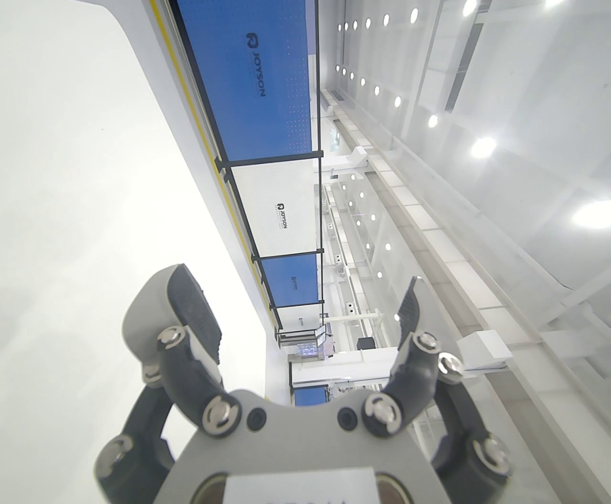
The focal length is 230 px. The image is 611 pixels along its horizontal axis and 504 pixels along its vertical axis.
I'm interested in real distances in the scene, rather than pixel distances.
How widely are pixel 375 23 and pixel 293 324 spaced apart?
28.980ft

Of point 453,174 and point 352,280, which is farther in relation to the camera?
point 352,280

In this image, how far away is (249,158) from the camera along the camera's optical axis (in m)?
2.183

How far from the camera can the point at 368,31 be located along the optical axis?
6.422 metres

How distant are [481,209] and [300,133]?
12.556 feet

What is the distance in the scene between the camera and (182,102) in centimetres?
158.5

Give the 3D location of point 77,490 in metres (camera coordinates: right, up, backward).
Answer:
(-0.195, -0.196, -0.170)

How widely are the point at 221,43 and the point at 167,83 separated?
22.54 inches

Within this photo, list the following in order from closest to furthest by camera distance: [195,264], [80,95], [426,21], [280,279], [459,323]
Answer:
1. [80,95]
2. [195,264]
3. [280,279]
4. [459,323]
5. [426,21]

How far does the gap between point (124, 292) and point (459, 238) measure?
5.378m

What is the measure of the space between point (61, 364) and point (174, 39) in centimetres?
225.6

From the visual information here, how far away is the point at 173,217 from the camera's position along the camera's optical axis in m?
0.370

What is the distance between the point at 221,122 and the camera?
1.967 meters

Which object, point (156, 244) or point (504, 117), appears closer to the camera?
point (156, 244)

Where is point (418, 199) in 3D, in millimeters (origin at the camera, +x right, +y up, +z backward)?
(2854, 1586, -5221)

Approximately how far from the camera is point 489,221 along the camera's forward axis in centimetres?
380.5

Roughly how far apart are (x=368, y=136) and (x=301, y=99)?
20.412 ft

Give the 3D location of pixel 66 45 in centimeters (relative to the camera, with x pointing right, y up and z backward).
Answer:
(-23.3, 21.9, -19.7)

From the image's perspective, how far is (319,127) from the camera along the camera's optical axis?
2.040 m

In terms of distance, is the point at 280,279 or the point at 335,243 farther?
the point at 335,243

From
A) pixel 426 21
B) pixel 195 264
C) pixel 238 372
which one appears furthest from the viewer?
pixel 426 21

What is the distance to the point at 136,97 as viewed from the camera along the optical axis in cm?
30.2

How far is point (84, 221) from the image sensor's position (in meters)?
0.211
